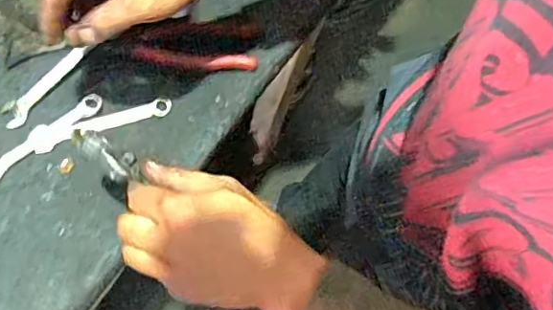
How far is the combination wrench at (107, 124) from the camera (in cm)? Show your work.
Opposite edges: (28, 141), (165, 100)
True size across the line of sight ≈ 14.9 cm
Size in the image = √((165 − 28)² + (141 − 100)²) = 143 px
Focal length ≈ 560 px
Distance from the camera = focal length × true size / size in the image = 560 × 14.9 / 143 = 58.3 cm
